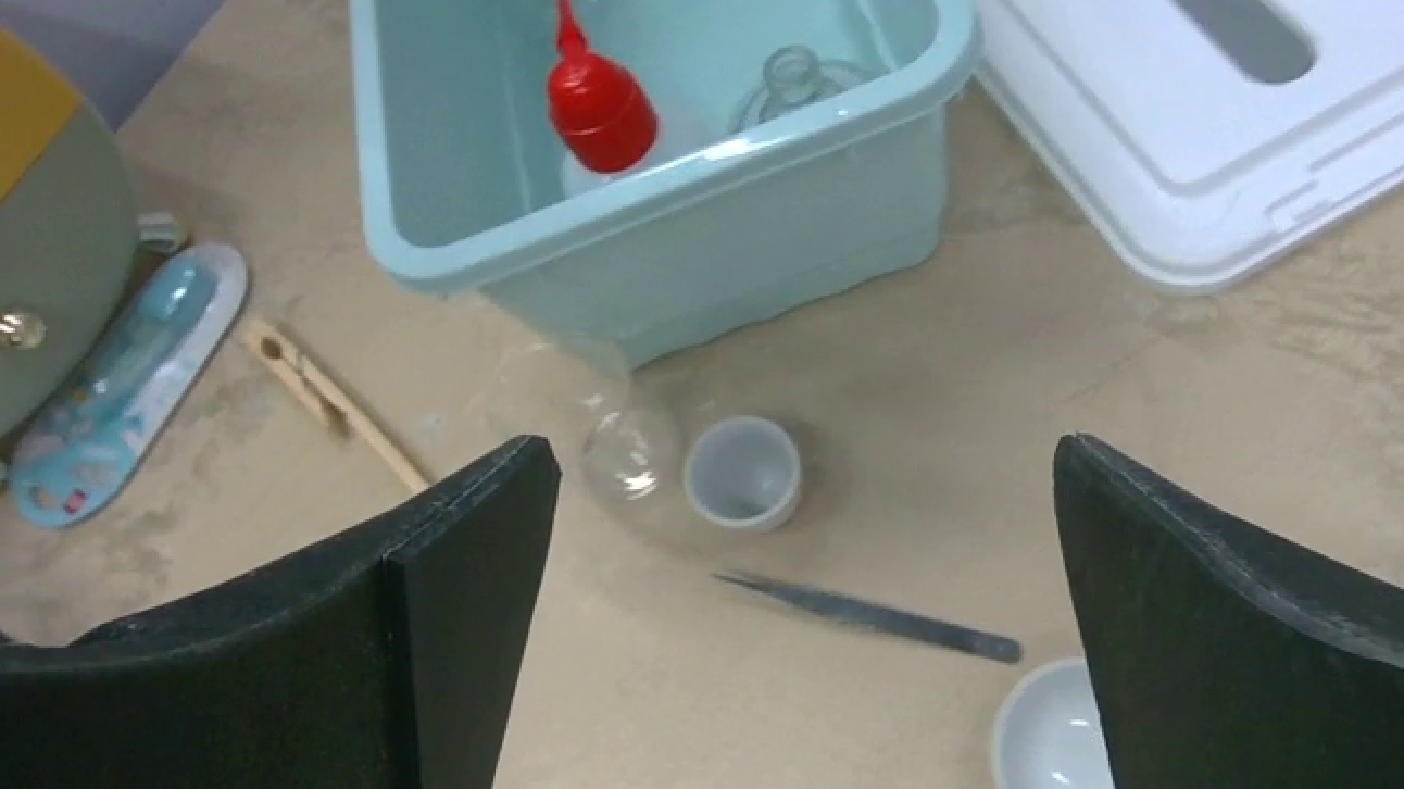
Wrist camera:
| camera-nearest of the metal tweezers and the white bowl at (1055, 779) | white bowl |
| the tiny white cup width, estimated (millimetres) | 46 |
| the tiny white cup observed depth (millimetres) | 384 |
